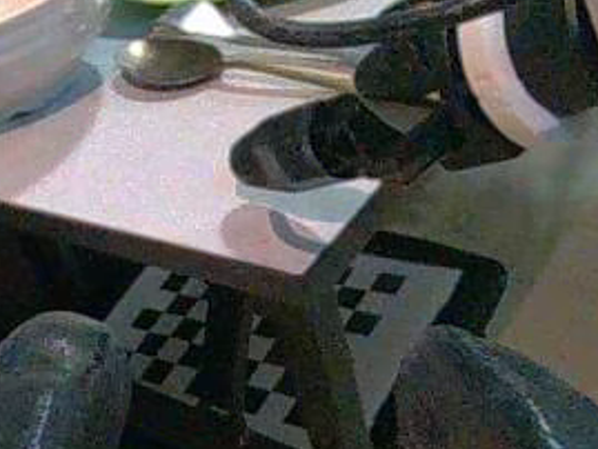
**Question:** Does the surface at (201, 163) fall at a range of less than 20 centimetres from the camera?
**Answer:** No.

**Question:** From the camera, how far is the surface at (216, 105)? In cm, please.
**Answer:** About 40.4 centimetres.

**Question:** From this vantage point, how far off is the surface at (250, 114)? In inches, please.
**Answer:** Roughly 15.4 inches from the viewpoint.

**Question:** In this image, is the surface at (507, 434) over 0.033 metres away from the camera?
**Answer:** Yes.

